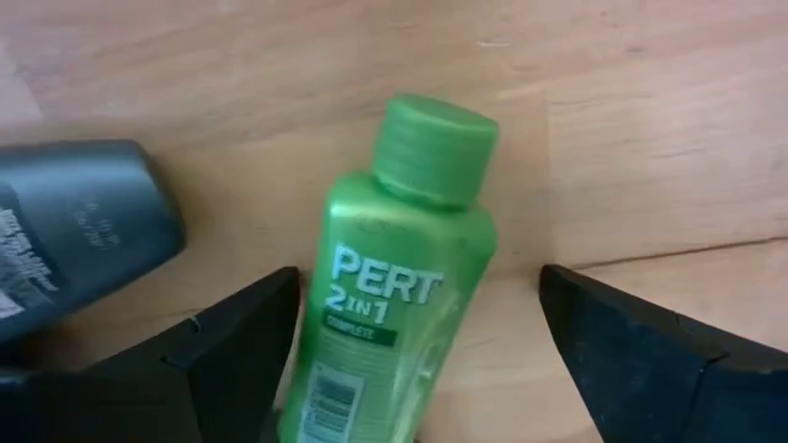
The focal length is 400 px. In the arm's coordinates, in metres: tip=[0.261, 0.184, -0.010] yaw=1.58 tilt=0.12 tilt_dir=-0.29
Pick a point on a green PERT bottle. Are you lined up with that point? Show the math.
Green PERT bottle: at (394, 295)
Spot straight below the gripper: (430, 287)
Offset right in the picture ~ -0.010 m
Offset up in the picture ~ 0.015 m
Picture right, in the arm's axes = (cos(yaw), sin(yaw)) = (cos(1.58), sin(1.58)) = (-0.009, 1.000)
Picture up, in the arm's axes = (-sin(yaw), cos(yaw)) = (-1.000, -0.009)
Move = offset right * picture right + offset up * picture up = -0.010 * (-0.009, 1.000) + 0.015 * (-1.000, -0.009) = (-0.015, -0.010) m
Goal = tip + move = (0.261, 0.184) + (-0.015, -0.010) = (0.246, 0.174) m
Distance to move = sqrt((-0.015)**2 + (-0.010)**2) = 0.018 m
Lined up (within 0.02 m)? 0.018 < 0.02, so yes
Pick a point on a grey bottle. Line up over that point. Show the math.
Grey bottle: at (74, 228)
Spot straight below the gripper: (430, 287)
Offset right in the picture ~ -0.077 m
Offset up in the picture ~ 0.027 m
Picture right, in the arm's axes = (cos(yaw), sin(yaw)) = (cos(1.58), sin(1.58)) = (-0.009, 1.000)
Picture up, in the arm's axes = (-sin(yaw), cos(yaw)) = (-1.000, -0.009)
Move = offset right * picture right + offset up * picture up = -0.077 * (-0.009, 1.000) + 0.027 * (-1.000, -0.009) = (-0.026, -0.077) m
Goal = tip + move = (0.261, 0.184) + (-0.026, -0.077) = (0.235, 0.107) m
Distance to move = sqrt((-0.026)**2 + (-0.077)**2) = 0.081 m
Lined up already (within 0.02 m)? 0.081 >= 0.02, so no
